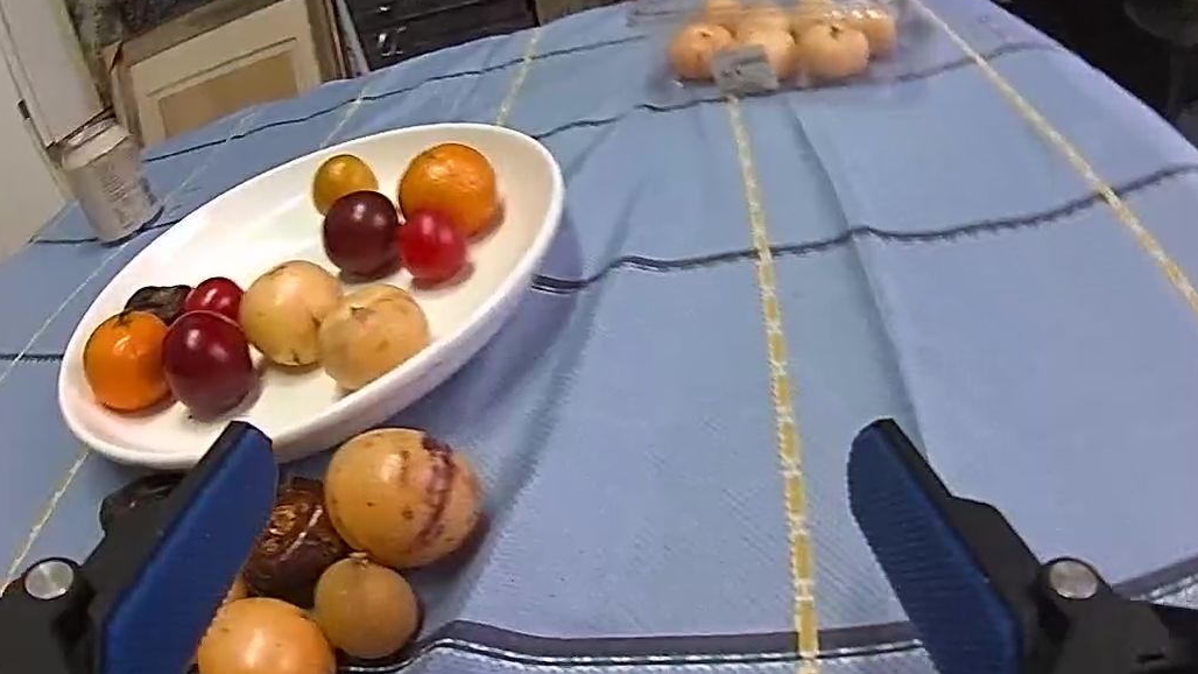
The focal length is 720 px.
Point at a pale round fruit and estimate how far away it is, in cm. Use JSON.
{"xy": [403, 497], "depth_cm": 17.7}
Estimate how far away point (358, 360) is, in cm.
24.1
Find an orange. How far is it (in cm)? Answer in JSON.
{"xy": [450, 190], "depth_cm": 32.7}
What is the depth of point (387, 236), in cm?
32.7
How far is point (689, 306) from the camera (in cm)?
27.1
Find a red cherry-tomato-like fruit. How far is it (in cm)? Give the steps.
Location: (432, 245)
Endpoints: (417, 217), (450, 282)
Size in pixels = √((450 − 417)² + (282 − 217)²) = 73 px
Real size ≈ 3.2 cm
Depth = focal length × real size / size in pixels = 720 × 3.2 / 73 = 31.6 cm
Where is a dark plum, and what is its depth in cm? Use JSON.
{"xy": [359, 231], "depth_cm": 32.3}
